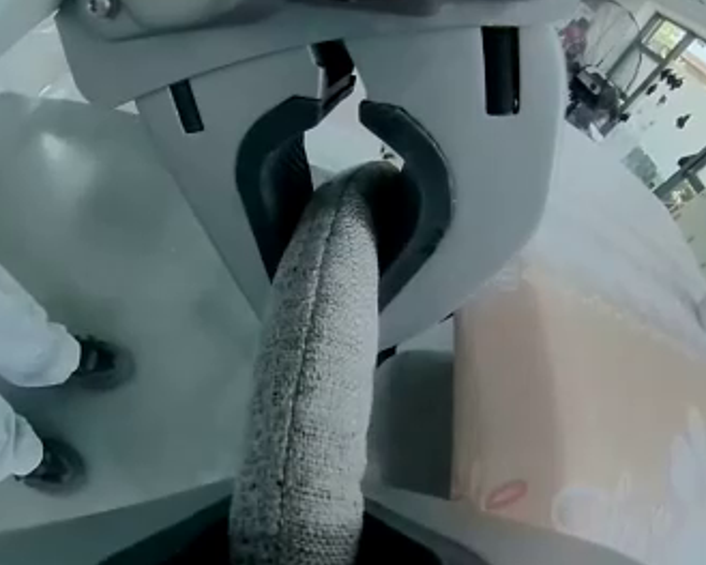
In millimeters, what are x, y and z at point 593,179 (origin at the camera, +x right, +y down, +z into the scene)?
(352, -156, 425)

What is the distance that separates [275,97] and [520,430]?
0.673 feet

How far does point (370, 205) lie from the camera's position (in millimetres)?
107

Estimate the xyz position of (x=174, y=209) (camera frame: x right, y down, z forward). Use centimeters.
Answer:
(-63.6, -28.0, 106.5)

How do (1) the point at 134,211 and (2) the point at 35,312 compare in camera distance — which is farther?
(1) the point at 134,211

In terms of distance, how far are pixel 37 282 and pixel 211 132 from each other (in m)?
1.126

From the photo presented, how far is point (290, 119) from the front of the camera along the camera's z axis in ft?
0.300

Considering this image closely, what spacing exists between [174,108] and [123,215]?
1170 millimetres

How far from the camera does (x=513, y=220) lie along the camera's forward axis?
0.098m

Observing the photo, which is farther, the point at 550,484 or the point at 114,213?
the point at 114,213

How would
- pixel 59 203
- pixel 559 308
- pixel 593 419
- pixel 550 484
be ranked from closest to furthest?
pixel 550 484 < pixel 593 419 < pixel 559 308 < pixel 59 203

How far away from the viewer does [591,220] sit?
33.0 cm

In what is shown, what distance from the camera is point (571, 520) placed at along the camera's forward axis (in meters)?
0.133

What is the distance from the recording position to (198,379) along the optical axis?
81.1 centimetres

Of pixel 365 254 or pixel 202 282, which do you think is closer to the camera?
pixel 365 254

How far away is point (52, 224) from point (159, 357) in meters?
0.653

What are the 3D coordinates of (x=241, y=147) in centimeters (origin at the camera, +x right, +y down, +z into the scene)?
(-3.3, -4.3, 9.4)

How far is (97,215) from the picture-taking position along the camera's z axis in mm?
931

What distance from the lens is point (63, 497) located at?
0.493 metres

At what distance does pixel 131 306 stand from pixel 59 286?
0.255 metres

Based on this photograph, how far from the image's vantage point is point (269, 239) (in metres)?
0.107

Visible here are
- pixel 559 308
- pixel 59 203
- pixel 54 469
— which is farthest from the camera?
pixel 59 203

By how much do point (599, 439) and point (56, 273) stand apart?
48.79 inches
